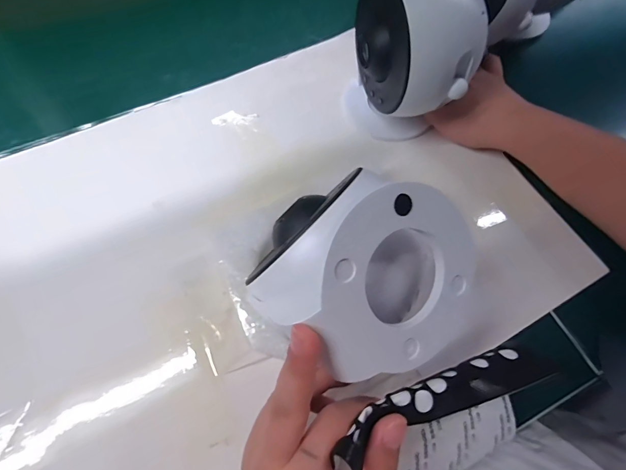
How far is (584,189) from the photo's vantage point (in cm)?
31.5

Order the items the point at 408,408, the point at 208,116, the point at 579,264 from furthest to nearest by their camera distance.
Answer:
the point at 208,116 → the point at 579,264 → the point at 408,408

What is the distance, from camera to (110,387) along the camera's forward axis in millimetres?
267

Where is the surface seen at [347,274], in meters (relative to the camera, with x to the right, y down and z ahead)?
(0.015, 0.017, 0.166)

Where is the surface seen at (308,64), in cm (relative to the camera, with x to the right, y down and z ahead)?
(-0.5, -18.1, 38.6)

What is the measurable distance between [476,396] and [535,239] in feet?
0.618

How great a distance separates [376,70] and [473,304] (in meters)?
0.210

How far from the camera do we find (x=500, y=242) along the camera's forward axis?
1.076 ft

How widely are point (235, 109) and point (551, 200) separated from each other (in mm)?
312

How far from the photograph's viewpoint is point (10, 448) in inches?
9.83

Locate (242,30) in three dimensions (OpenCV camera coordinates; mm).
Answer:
(-82, -239, 422)

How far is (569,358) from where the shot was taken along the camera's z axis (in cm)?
29.0

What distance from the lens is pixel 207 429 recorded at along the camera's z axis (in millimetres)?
257

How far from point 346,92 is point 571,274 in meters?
0.264

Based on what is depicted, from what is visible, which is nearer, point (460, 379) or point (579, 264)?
point (460, 379)

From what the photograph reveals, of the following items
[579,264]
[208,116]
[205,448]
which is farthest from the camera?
[208,116]

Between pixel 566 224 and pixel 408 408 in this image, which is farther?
pixel 566 224

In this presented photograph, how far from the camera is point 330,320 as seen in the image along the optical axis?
0.549 ft

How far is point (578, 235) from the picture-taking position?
1.070 feet

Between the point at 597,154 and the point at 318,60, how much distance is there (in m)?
0.270

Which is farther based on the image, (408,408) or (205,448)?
(205,448)

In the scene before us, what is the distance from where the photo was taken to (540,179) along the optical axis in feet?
1.101

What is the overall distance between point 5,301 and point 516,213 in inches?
16.84
